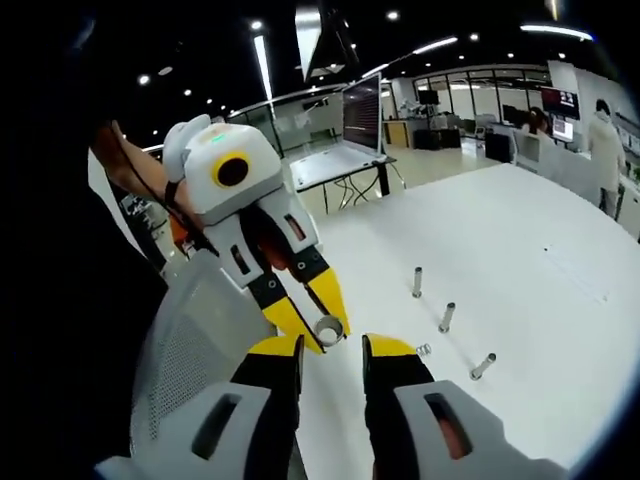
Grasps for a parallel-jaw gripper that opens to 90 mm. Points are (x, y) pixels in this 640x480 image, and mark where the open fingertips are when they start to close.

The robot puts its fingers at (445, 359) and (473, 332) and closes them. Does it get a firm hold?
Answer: No

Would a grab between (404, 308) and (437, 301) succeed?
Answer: No

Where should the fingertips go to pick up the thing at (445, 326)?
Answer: [[433, 330], [459, 307]]

